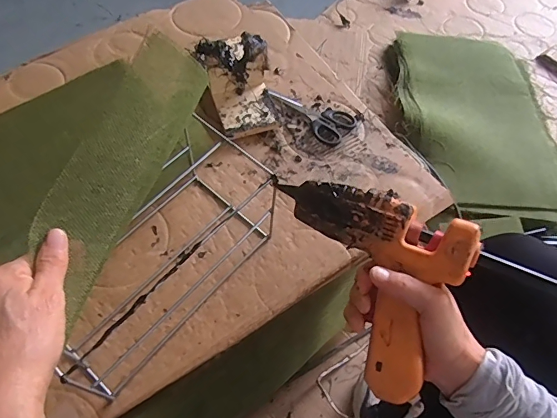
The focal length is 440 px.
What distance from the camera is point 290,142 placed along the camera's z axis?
0.618m

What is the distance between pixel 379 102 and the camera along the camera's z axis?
3.681ft

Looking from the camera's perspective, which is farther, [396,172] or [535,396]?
[396,172]

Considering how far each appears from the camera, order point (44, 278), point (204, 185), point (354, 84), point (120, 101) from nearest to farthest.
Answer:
point (44, 278), point (120, 101), point (204, 185), point (354, 84)

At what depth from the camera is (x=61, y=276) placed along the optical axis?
0.301 meters

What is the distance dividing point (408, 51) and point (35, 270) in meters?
1.117

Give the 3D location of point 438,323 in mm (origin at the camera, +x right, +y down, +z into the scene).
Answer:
(126, 90, 342)

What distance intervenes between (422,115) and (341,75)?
25.5cm

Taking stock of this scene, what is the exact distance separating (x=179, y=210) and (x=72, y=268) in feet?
0.762

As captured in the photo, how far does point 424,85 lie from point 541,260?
2.525 feet

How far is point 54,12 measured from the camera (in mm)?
1299

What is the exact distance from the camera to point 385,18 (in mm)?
1326

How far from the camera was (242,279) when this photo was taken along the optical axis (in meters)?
0.515

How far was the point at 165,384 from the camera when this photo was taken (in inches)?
17.99

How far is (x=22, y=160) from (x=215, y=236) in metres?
0.292

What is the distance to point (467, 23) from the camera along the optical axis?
1332mm

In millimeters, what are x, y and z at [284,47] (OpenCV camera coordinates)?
(10, -267, 720)

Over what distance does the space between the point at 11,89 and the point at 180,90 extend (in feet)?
1.445

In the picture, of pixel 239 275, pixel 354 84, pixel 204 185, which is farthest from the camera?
pixel 354 84

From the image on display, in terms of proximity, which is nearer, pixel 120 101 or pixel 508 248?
pixel 120 101

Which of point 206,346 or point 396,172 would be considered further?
point 396,172

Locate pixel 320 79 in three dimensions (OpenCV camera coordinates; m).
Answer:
(0.065, -0.203, 0.685)

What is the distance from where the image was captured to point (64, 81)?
2.208 feet
